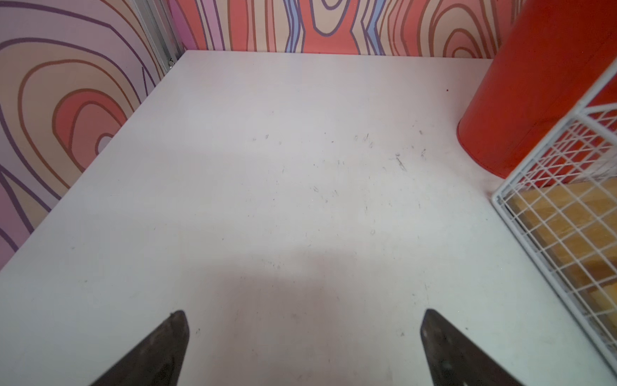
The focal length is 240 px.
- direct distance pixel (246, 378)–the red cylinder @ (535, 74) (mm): 262
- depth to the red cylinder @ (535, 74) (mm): 166
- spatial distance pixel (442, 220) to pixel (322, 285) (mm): 109
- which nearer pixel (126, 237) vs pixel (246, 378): pixel (246, 378)
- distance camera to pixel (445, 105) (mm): 283
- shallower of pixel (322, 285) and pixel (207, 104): pixel (322, 285)
